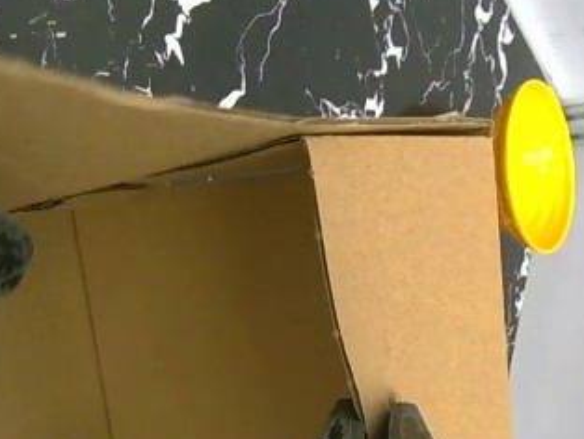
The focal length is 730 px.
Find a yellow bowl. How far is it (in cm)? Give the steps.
Position in the image: (532, 142)
Edges: (534, 80), (534, 250)
Span in pixels = 250 - 80 = 170 px
Real span: about 12.2 cm
Depth = focal length * real span / span in pixels = 730 * 12.2 / 170 = 52.4 cm
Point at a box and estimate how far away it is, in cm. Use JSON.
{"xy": [25, 389], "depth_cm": 26.8}
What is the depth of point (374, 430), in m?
0.132
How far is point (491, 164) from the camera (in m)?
0.159
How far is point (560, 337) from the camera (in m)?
0.664
